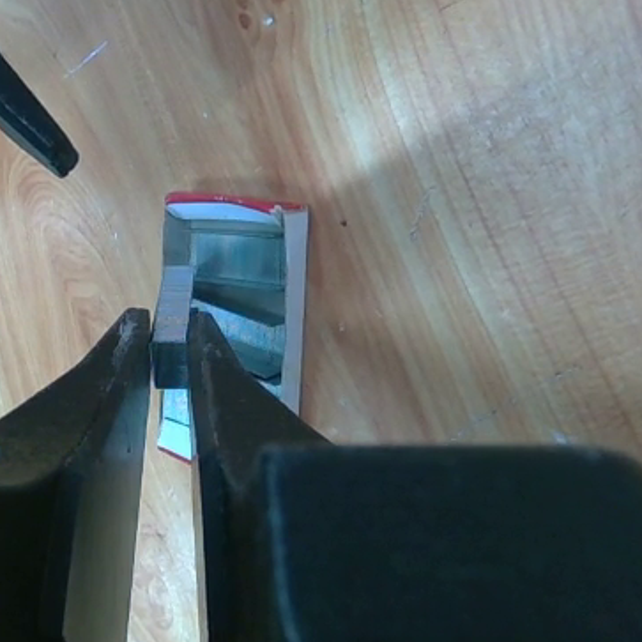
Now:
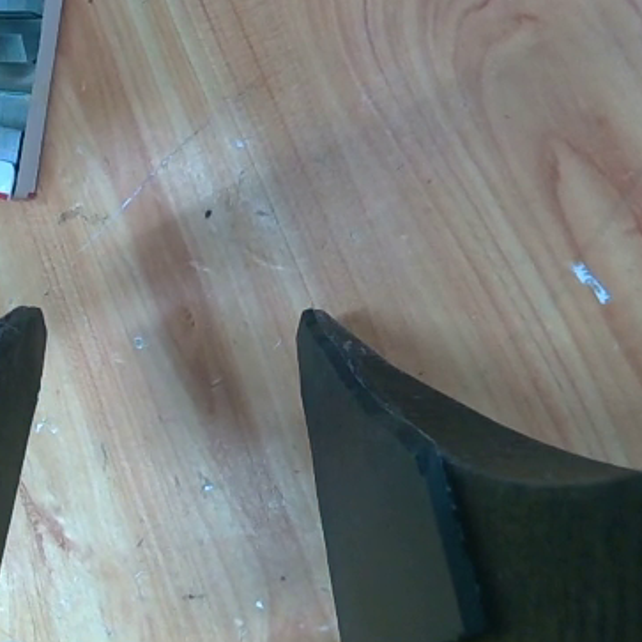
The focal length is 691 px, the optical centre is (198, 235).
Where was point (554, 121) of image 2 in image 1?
out of view
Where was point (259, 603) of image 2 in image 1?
out of view
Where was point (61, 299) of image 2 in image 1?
hidden
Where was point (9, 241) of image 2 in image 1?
hidden
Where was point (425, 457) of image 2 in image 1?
on the gripper
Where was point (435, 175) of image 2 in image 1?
out of view
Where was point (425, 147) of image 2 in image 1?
out of view
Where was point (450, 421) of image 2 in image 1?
on the gripper
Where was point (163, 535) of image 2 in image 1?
out of view
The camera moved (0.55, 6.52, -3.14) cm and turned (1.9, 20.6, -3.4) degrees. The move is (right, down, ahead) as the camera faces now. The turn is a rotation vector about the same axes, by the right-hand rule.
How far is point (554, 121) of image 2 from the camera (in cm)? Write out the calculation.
In image 1: out of view, so can't triangulate
Estimated depth ≈ 13.9 cm
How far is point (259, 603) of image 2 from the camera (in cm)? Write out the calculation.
In image 1: out of view, so can't triangulate
Estimated depth ≈ 16.5 cm
